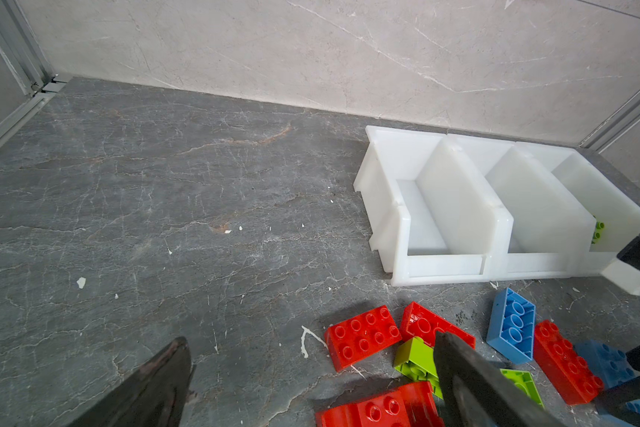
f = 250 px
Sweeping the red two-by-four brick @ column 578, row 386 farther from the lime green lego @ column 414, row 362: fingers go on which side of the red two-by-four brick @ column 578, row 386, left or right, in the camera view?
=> left
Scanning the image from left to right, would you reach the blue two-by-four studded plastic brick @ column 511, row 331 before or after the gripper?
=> after
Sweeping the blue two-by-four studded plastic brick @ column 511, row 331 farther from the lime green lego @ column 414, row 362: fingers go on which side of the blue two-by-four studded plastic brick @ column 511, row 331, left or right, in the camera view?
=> left
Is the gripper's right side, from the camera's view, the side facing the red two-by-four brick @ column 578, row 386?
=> yes
